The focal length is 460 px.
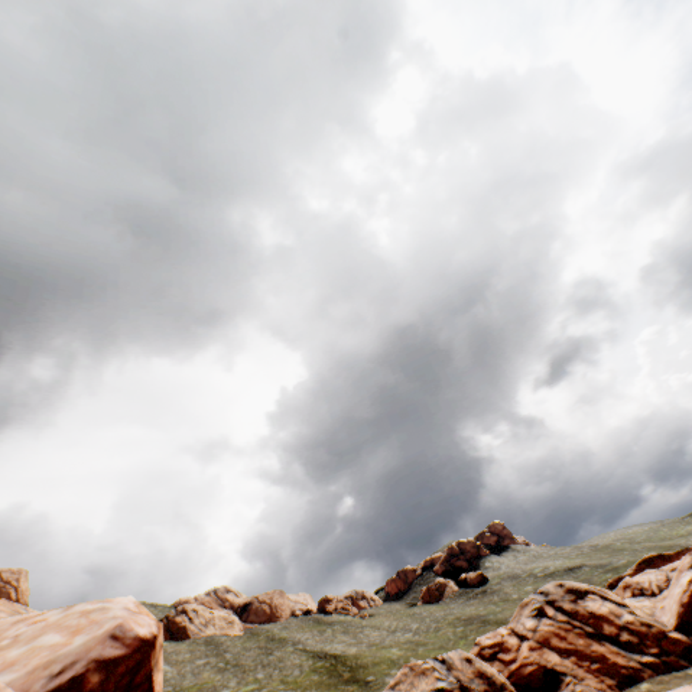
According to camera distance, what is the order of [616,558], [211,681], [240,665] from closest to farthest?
[211,681], [240,665], [616,558]

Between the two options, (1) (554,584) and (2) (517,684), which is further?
(1) (554,584)

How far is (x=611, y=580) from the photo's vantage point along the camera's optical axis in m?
59.1

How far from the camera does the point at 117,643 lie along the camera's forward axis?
1113 cm

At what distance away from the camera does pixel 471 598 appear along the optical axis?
7362 centimetres

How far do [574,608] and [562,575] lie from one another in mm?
38226

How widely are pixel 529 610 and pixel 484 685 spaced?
40.9 feet

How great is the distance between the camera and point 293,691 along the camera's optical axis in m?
49.1

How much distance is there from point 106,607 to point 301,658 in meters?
57.1

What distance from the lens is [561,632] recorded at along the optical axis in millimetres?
36078

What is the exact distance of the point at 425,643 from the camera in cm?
5684

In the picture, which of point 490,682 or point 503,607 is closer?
point 490,682

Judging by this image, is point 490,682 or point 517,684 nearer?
point 490,682

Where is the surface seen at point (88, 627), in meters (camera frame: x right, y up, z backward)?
(-6.27, -6.98, -11.53)

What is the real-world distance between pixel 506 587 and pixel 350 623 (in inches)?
1017

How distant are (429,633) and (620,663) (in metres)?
33.9

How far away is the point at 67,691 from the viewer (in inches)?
391

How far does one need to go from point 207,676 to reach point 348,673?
19872 mm

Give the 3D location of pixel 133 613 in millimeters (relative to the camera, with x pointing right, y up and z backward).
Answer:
(-5642, -7225, -12534)

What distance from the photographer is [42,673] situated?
10.1 metres

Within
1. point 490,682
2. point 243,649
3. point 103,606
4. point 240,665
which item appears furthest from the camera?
point 243,649

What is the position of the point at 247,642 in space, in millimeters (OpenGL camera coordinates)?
(-14543, -45051, -69765)

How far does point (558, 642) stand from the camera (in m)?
35.4
